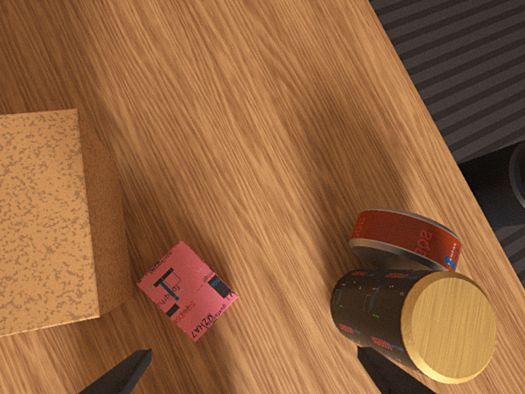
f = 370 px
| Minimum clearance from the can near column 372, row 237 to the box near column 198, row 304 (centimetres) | 10.4 |
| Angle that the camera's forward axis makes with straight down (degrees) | 15 |
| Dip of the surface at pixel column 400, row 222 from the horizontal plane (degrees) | 38 |
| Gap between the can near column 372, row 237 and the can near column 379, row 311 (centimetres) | 0.5 |
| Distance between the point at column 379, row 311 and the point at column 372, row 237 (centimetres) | 6.0 |
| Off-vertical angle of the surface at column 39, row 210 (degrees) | 90 |
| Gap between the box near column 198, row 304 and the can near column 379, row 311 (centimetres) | 8.5 |
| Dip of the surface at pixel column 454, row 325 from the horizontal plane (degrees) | 0 |
